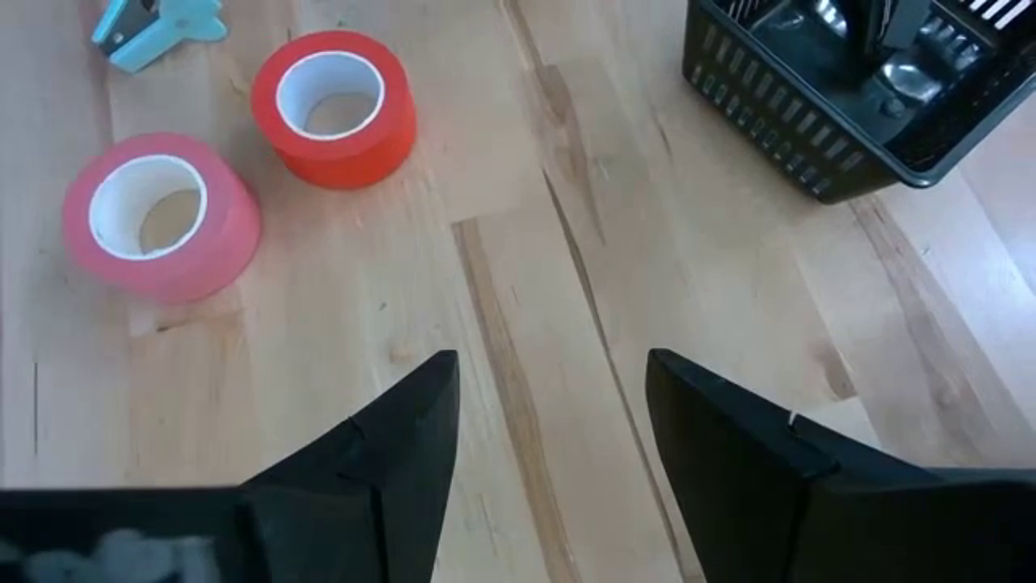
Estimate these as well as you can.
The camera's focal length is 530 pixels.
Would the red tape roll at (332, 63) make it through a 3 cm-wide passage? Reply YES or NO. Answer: NO
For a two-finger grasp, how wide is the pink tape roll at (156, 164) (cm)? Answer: about 6.6 cm
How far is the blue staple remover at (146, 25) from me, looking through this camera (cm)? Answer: about 22.8 cm
